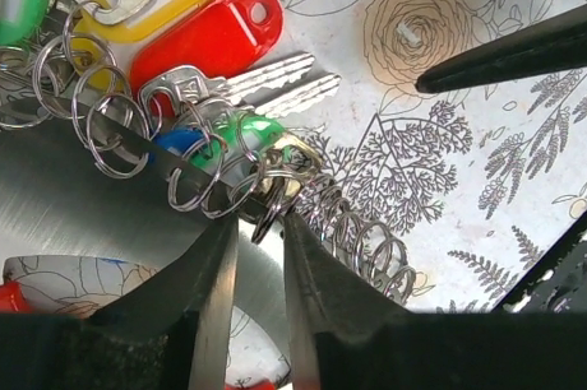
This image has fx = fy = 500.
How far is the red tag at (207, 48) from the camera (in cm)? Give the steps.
Actual size ≈ 2.0 cm
Endpoints: (187, 20), (228, 77)
Size in the image = √((228 − 187)² + (77 − 20)²) = 70 px
Distance = focal length × actual size ÷ size in the image = 500 × 2.0 ÷ 70 = 14.3 cm
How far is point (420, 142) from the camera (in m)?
0.169
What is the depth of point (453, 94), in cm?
16.8
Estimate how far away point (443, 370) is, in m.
0.032
